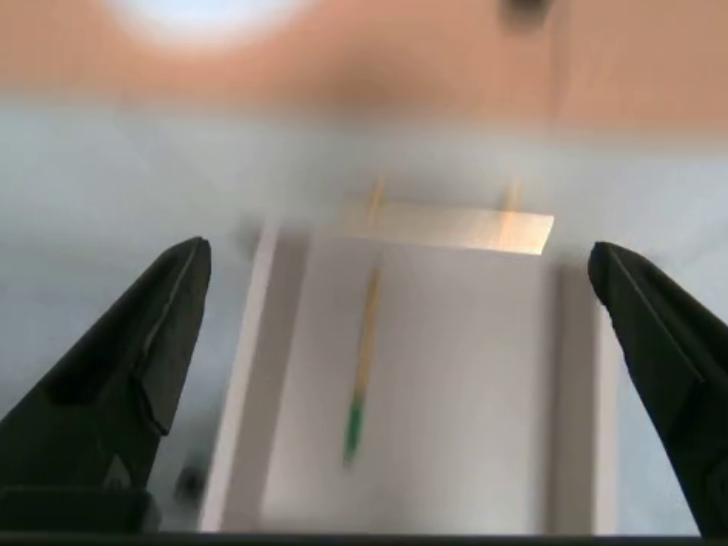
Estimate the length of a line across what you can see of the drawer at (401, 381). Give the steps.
Real span ≈ 34.9 cm
Edges: (232, 376), (614, 389)
Apparent span = √((614 − 232)² + (389 − 376)²) = 382 px
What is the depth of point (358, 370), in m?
0.61
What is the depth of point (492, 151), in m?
0.24
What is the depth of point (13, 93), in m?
0.27
